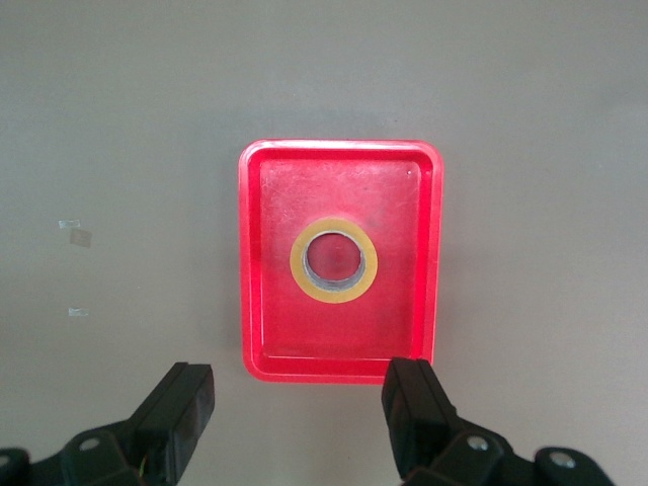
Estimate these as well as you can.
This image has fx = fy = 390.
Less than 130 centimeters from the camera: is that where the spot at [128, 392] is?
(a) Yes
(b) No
a
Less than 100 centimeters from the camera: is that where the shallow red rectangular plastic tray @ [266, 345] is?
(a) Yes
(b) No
a
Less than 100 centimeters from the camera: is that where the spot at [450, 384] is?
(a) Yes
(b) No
a
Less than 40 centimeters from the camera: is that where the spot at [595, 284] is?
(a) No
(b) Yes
a
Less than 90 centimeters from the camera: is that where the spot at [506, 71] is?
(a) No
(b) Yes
b
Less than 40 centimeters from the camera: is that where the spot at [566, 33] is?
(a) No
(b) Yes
a
